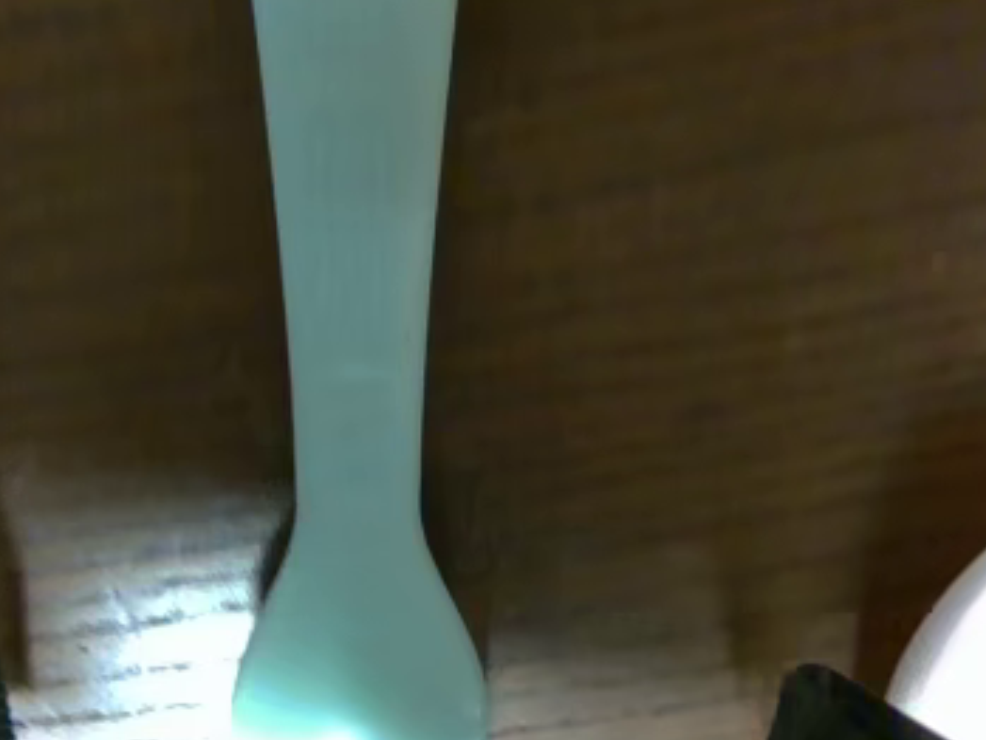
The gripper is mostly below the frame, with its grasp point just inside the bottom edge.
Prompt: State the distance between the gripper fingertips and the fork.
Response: 0.7 centimetres.

